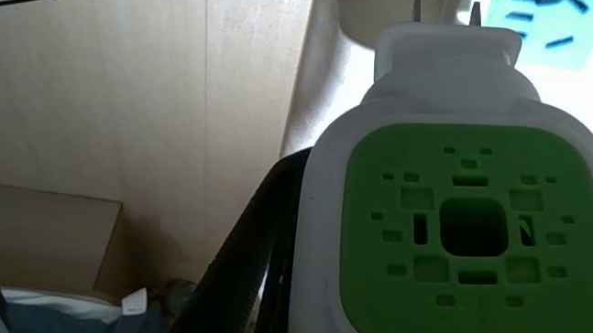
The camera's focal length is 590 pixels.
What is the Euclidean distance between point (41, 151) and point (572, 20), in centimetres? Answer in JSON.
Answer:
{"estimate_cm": 152.0}
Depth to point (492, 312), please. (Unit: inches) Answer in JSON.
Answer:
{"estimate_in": 2.8}
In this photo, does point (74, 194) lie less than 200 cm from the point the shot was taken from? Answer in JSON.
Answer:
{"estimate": true}
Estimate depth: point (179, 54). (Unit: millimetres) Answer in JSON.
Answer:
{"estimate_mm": 1259}
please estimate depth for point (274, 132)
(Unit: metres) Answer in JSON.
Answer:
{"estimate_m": 1.376}
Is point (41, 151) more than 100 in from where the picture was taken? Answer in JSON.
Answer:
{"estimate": false}
